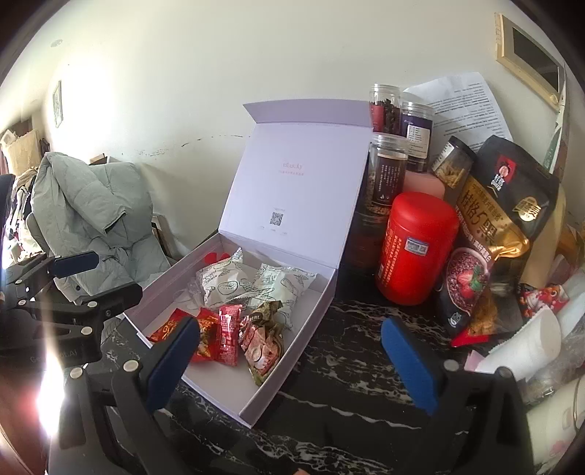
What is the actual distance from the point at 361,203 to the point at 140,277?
31.08 inches

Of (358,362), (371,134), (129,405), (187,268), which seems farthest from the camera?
(187,268)

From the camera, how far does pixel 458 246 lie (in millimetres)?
263

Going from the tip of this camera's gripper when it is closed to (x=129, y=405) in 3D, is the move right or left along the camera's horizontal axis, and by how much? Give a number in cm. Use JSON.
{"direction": "left", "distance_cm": 5.1}

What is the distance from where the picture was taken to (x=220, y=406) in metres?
0.20

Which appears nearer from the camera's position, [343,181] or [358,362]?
[358,362]

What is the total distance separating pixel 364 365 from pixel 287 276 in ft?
0.52

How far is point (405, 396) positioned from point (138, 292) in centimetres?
29.5

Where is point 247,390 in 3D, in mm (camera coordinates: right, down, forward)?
(-50, 160, 223)

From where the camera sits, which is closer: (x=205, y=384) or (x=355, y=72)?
(x=205, y=384)

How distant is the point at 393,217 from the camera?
0.28m

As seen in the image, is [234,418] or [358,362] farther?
[358,362]

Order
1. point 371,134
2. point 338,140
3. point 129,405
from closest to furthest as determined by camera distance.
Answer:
point 129,405 < point 371,134 < point 338,140

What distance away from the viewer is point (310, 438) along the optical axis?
176 mm

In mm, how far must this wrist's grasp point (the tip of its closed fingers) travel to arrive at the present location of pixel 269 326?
126

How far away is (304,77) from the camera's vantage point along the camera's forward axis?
1.197ft

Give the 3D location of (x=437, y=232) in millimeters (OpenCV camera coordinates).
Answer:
(179, -25, 232)

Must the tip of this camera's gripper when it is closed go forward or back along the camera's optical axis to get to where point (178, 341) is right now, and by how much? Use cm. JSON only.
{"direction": "back", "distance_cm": 4.6}

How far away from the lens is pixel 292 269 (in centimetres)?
33.6

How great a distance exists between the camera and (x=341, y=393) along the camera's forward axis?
0.22m

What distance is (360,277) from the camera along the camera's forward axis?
37.0 centimetres

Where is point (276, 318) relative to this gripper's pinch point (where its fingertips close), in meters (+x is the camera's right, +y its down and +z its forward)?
(-0.018, 0.044, 0.137)

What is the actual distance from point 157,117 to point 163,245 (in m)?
0.55

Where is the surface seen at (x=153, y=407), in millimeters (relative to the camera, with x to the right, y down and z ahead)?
(-50, 56, 55)

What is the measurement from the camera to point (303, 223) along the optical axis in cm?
32.8

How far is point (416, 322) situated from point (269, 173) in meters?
0.33

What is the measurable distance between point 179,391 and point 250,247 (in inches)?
9.77
